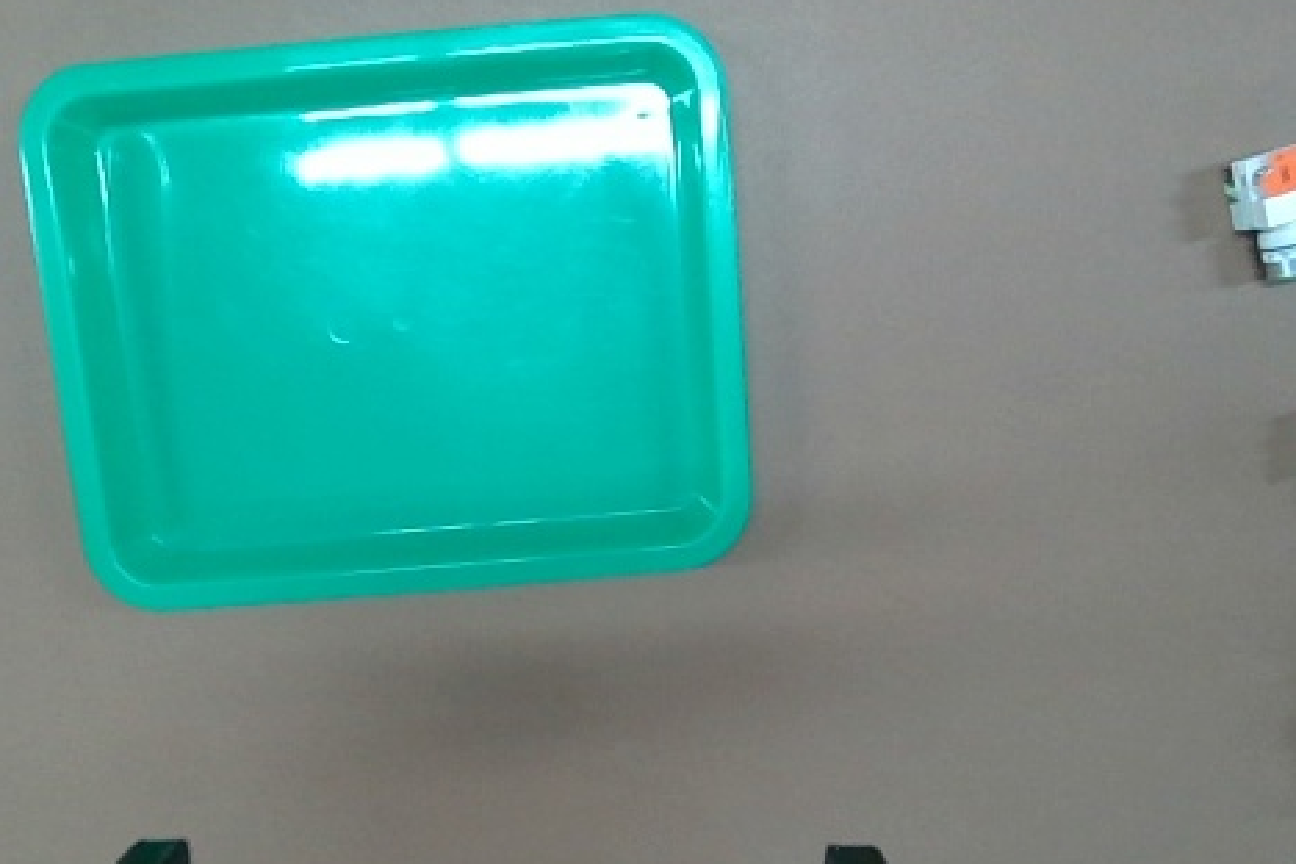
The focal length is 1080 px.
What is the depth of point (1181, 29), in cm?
51.9
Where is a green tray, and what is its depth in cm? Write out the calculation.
Position in the image: (394, 311)
Edges: (50, 342), (737, 285)
Size in the image = √((737 − 50)² + (342 − 285)²) = 689 px
Actual size ≈ 33.0 cm
Distance = focal length × actual size ÷ size in the image = 1080 × 33.0 ÷ 689 = 51.7 cm
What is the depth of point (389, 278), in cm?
53.4
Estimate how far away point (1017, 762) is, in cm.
57.7
